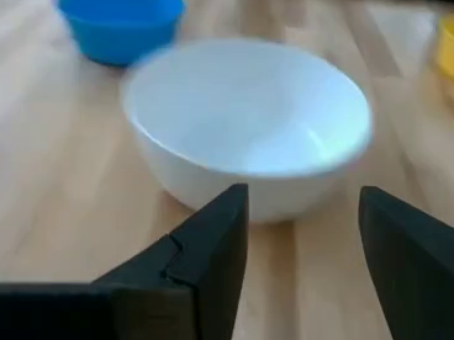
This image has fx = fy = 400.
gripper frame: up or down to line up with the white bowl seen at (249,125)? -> down
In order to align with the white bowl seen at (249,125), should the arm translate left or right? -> left
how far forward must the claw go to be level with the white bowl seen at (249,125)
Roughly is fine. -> 0.21 m
